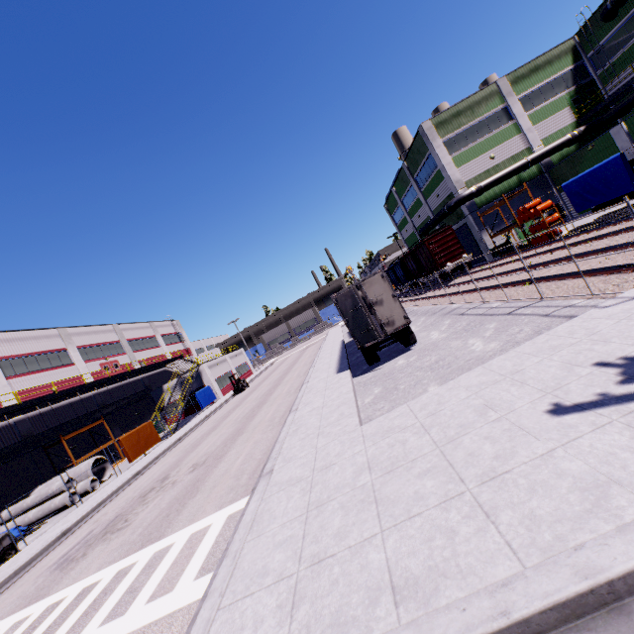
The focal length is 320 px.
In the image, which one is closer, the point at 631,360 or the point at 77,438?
the point at 631,360

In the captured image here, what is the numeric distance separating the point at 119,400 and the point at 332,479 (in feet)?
117

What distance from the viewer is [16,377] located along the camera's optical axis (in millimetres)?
26719

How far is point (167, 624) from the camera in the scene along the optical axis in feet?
16.4

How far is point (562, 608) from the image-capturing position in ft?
8.14

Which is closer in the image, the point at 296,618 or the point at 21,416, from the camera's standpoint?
the point at 296,618

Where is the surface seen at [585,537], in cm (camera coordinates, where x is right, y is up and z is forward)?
(239, -196, 282)

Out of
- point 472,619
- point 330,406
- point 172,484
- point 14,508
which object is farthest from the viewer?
point 14,508

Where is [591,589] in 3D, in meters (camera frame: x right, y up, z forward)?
(2.14, -2.12, 2.46)

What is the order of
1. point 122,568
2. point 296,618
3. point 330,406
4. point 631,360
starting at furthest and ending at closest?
point 330,406 > point 122,568 > point 631,360 > point 296,618

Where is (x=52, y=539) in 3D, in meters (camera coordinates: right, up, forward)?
(-11.16, -9.37, 13.35)

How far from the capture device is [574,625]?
2461 mm

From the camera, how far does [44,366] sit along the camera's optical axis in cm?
2967

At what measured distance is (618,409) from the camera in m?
4.06

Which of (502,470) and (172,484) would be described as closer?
(502,470)

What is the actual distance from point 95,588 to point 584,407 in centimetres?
1081

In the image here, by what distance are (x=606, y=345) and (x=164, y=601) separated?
907 cm

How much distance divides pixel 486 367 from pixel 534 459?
368 cm

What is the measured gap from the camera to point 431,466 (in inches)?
194

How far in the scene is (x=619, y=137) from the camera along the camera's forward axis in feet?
74.8

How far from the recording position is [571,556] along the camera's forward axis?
272 centimetres

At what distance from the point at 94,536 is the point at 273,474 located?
908 centimetres

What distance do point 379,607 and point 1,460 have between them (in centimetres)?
2981
